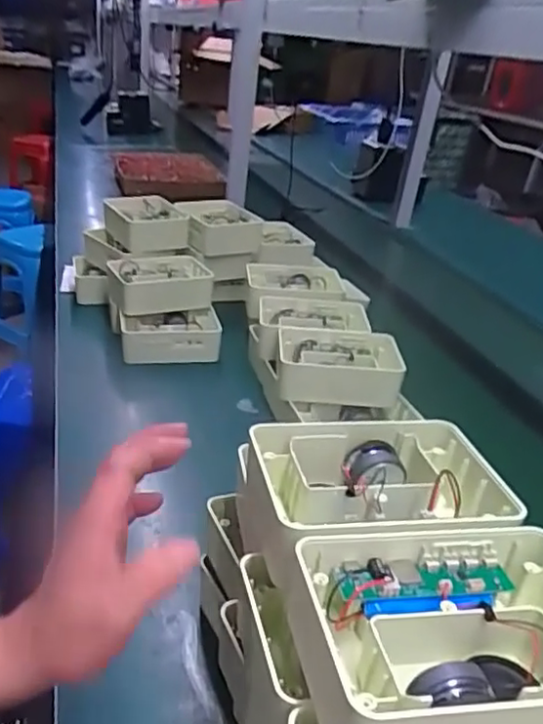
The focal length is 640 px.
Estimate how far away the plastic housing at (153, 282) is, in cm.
98.2
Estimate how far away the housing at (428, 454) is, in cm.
39.3
